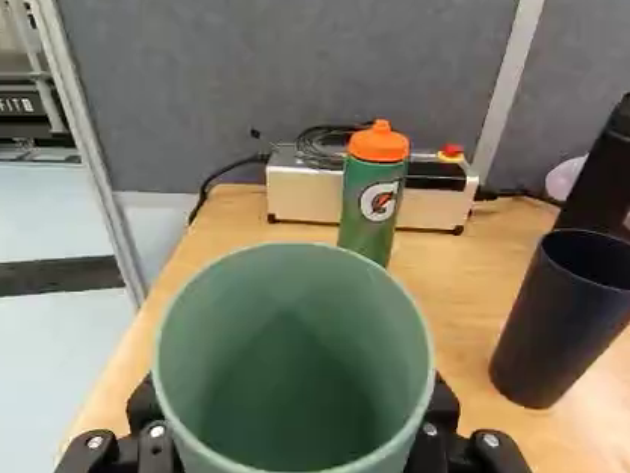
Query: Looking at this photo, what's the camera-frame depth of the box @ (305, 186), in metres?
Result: 0.633 metres.
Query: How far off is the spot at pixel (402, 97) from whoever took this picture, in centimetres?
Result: 75.8 centimetres.
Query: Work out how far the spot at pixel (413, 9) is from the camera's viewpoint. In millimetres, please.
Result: 682 millimetres.
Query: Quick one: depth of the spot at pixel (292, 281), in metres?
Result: 0.129 metres.
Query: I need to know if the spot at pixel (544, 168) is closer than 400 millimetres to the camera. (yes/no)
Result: No.
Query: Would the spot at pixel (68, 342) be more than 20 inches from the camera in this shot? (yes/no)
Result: Yes.
